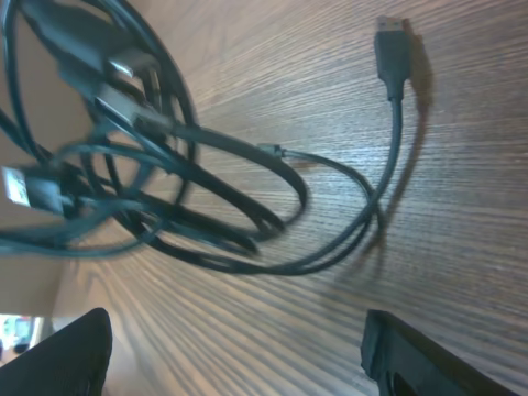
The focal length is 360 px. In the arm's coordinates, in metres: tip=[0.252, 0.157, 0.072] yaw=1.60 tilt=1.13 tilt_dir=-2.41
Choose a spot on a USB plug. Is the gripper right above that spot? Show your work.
USB plug: at (392, 42)
Where the gripper would land: (415, 325)
Gap right in the image ≈ 0.013 m (measured in the arm's xy plane; from this camera angle, the point appears left of the landing spot)
Gap up in the image ≈ 0.129 m
Image right, in the arm's axes = (cos(yaw), sin(yaw)) = (cos(1.60), sin(1.60)) = (-0.029, 1.000)
Image up, in the arm's axes = (-sin(yaw), cos(yaw)) = (-1.000, -0.029)
Move = gap right × image right + gap up × image up = 0.013 × (-0.029, 1.000) + 0.129 × (-1.000, -0.029) = (-0.129, 0.009) m
New position = tip + move = (0.252, 0.157) + (-0.129, 0.009) = (0.123, 0.166) m
Distance to move = √((-0.129)² + 0.009²) = 0.129 m
Lined up (within 0.02 m)? 0.129 ≥ 0.02, so no
